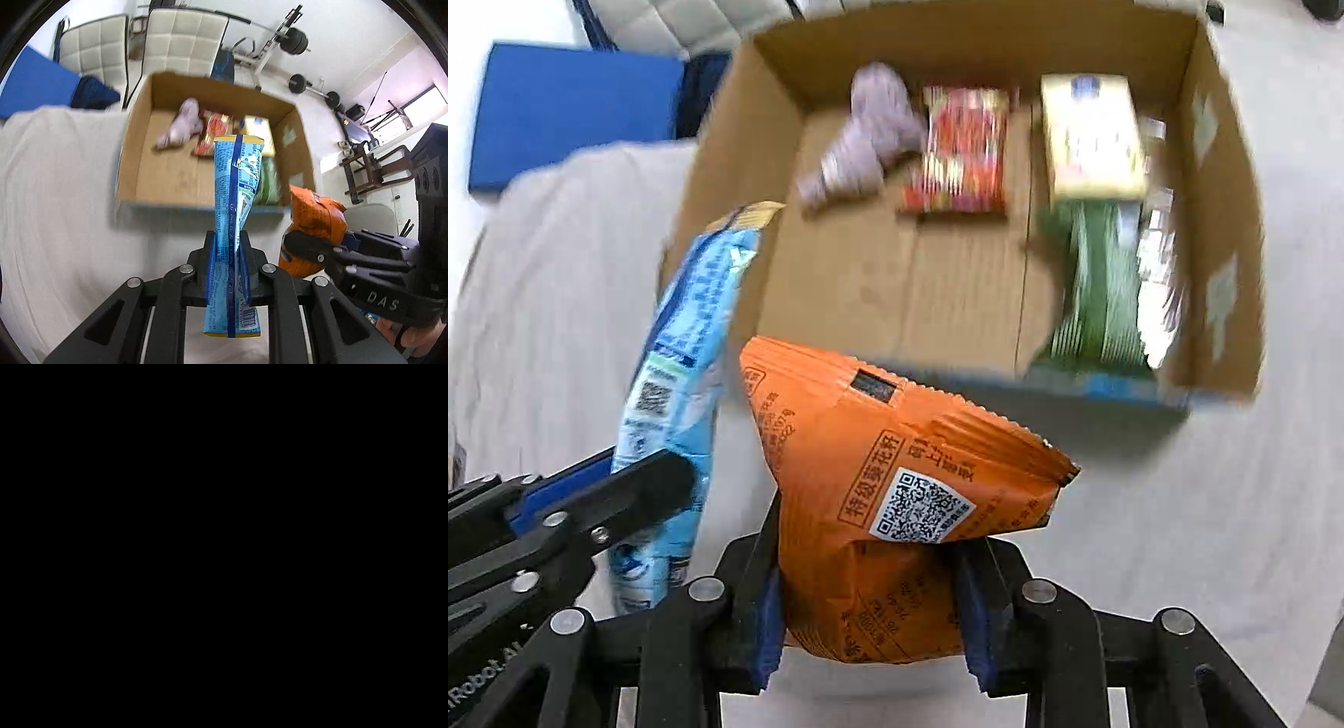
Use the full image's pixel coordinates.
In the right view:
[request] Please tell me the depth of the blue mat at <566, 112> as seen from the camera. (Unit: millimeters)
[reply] 580mm
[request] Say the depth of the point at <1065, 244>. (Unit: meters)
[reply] 0.286m
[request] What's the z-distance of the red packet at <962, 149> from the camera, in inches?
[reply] 12.2in
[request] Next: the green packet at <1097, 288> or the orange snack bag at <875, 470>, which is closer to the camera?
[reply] The orange snack bag
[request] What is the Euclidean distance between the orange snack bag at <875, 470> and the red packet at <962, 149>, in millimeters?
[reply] 290mm
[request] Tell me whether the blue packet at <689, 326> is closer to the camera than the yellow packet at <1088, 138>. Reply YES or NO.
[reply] YES
